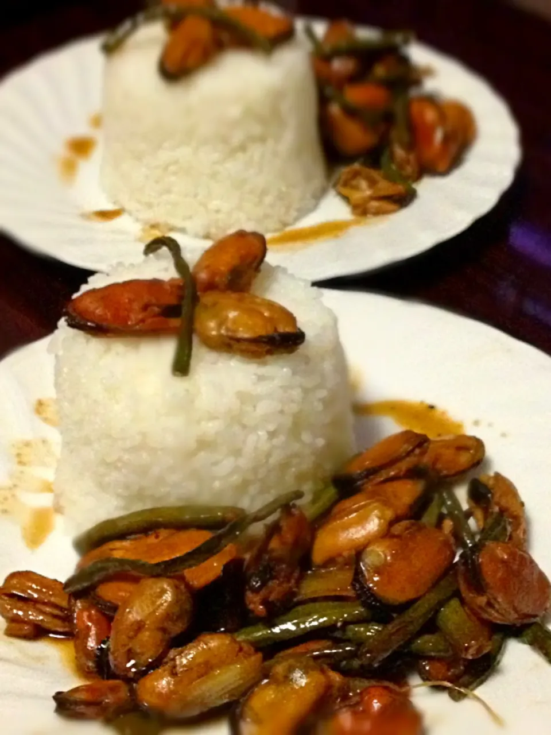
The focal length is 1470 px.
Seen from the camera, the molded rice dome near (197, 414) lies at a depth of 0.440 m.
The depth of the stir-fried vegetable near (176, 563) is 0.417 m.
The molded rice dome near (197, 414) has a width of 0.088 m.
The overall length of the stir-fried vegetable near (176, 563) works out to 0.073 m.
